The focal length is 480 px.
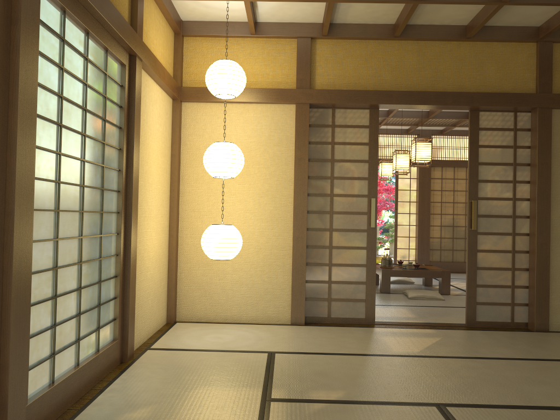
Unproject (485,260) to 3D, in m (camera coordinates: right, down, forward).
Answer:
(2.12, 0.52, 5.01)

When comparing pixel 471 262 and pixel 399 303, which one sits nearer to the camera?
pixel 471 262

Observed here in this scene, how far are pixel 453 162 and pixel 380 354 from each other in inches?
284

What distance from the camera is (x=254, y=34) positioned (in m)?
4.88

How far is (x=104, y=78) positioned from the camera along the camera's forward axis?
313cm

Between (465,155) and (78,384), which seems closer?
(78,384)

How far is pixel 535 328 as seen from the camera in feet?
15.8

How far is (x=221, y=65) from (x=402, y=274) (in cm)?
432

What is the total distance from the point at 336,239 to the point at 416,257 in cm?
564

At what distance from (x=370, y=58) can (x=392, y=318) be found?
9.04ft

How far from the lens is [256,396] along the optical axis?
2.87 meters

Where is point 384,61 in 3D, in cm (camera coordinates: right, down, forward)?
(106, -151, 493)

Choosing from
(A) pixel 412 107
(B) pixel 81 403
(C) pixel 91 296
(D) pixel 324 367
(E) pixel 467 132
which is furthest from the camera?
(E) pixel 467 132

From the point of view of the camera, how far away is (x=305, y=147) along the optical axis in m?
4.87

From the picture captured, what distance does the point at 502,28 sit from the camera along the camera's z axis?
4843 millimetres

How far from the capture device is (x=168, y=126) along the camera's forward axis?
4730 mm

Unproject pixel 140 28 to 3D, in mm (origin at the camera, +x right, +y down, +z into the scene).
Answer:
(-1043, -1358, 3633)

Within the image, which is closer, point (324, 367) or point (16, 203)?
point (16, 203)

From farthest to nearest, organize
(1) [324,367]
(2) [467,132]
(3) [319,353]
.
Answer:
(2) [467,132]
(3) [319,353]
(1) [324,367]

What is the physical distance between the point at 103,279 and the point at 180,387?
86 cm

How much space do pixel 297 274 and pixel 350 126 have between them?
163 centimetres

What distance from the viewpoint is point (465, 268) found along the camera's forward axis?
33.3 feet

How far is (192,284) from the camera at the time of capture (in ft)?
16.1
